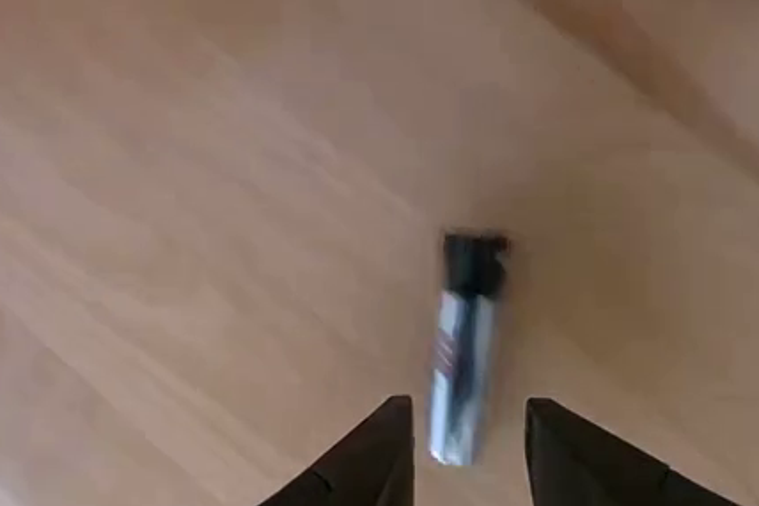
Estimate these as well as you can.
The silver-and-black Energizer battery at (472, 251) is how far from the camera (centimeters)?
I'd say 12.3 centimeters.
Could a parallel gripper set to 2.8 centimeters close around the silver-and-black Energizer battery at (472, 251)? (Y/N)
Y.
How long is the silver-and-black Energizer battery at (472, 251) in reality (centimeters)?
Estimated 5.2 centimeters.
